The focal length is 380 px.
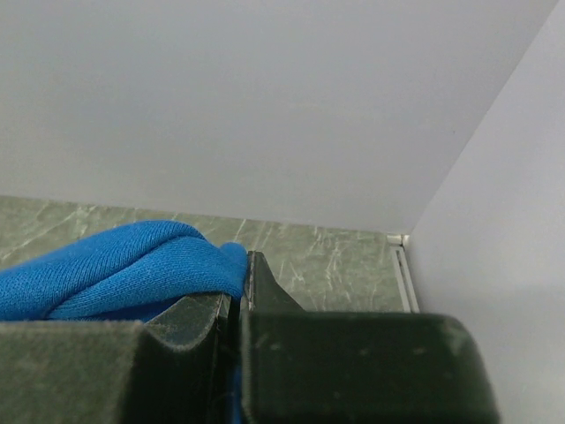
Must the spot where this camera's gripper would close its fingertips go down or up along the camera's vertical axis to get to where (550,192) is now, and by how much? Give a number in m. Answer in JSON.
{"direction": "up", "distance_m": 0.044}

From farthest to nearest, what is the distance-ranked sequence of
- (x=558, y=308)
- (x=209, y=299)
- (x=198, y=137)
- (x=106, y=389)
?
(x=198, y=137) > (x=558, y=308) > (x=209, y=299) > (x=106, y=389)

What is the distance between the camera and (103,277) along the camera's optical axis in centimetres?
10.8

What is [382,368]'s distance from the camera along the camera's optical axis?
31mm

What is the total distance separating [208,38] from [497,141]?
1.595 ft

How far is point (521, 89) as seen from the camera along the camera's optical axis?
592 millimetres

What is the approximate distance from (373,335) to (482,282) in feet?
2.240

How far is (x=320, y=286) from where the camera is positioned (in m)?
0.772

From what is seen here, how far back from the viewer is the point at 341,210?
0.847 m

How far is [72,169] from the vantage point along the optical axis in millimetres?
757

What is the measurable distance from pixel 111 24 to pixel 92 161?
289mm

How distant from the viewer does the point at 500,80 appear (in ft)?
2.051

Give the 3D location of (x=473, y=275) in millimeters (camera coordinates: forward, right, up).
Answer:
(653, 317, -105)

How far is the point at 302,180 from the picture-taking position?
0.783m

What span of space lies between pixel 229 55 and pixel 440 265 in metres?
0.548

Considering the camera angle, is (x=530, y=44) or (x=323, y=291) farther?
(x=323, y=291)

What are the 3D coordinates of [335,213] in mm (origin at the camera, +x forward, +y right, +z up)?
(853, 114, -3)

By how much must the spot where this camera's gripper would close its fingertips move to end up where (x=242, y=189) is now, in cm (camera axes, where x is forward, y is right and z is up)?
(65.1, -7.1, 6.5)

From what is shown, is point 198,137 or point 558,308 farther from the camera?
point 198,137

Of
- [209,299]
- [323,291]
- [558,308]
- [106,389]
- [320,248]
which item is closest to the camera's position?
[106,389]

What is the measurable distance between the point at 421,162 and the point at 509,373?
1.244ft

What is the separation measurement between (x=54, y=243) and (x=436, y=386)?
33.46 inches

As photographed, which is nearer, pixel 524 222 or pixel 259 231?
pixel 524 222

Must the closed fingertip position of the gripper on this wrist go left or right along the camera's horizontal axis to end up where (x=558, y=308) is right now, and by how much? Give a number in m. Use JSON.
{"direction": "right", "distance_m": 0.352}

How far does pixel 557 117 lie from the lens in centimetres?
52.0

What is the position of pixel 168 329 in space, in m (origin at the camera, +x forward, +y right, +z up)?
(0.072, -0.022, -0.022)

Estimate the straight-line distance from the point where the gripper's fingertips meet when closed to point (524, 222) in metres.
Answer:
0.539
